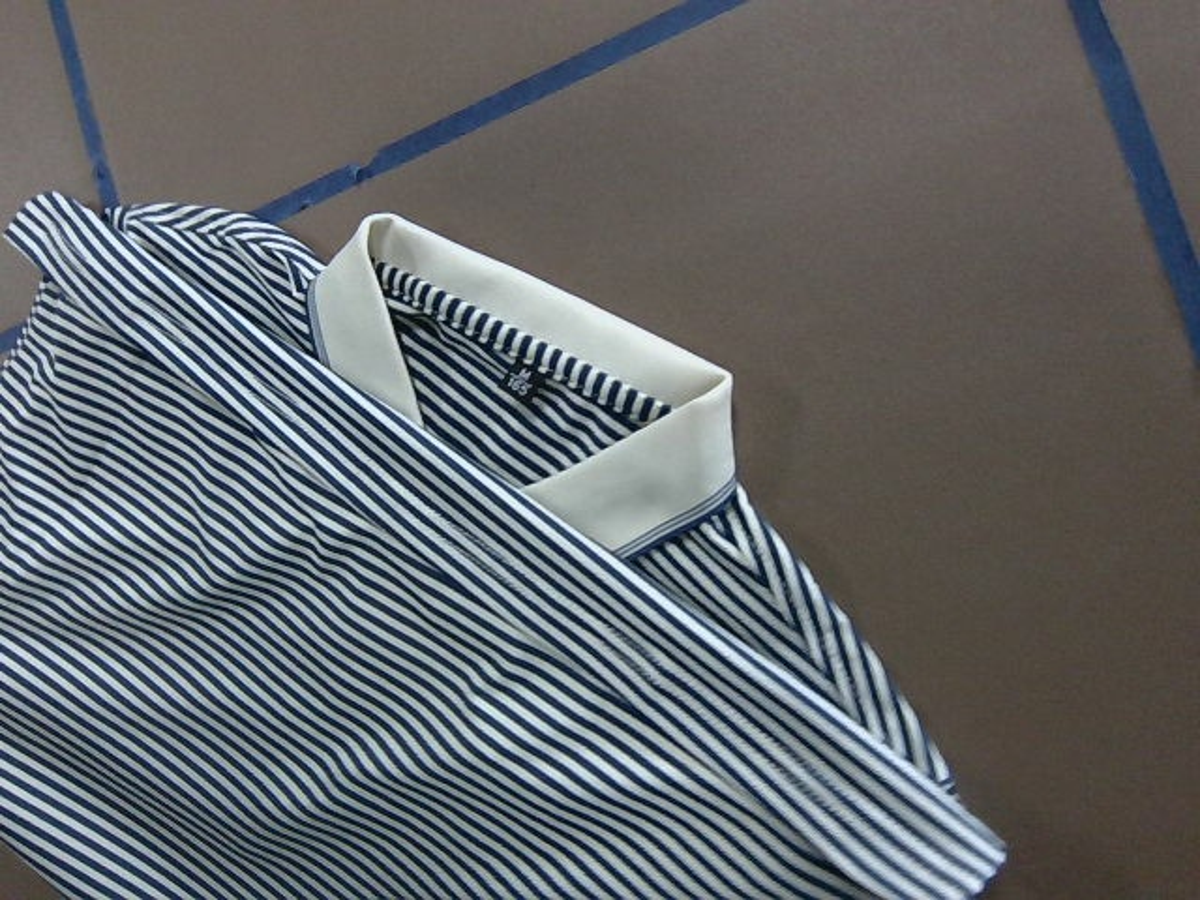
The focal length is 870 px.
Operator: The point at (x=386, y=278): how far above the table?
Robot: 1.1 in
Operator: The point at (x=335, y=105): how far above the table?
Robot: 0.0 in
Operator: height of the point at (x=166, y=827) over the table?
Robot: 0.7 in
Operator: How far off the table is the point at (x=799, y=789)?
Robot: 1.3 in
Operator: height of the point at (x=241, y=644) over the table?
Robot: 1.0 in
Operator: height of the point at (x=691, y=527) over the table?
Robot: 0.9 in
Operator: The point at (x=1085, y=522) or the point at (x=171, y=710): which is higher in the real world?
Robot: the point at (x=171, y=710)
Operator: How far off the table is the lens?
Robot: 12.2 in
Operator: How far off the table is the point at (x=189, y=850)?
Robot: 0.6 in
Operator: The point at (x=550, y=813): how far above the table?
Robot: 1.0 in
